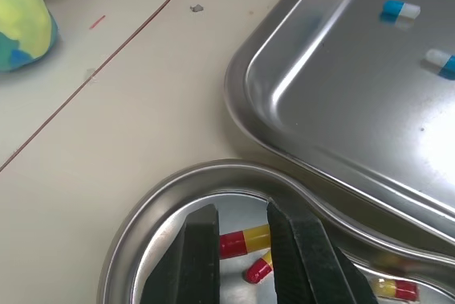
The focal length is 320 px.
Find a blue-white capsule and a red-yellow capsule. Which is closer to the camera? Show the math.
Blue-white capsule: pixel (397, 9), depth ≈ 20.0 cm
Red-yellow capsule: pixel (239, 243), depth ≈ 12.1 cm
Depths: 12.1 < 20.0
Answer: red-yellow capsule
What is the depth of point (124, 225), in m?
0.135
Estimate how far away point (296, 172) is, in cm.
14.4
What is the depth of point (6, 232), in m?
0.163
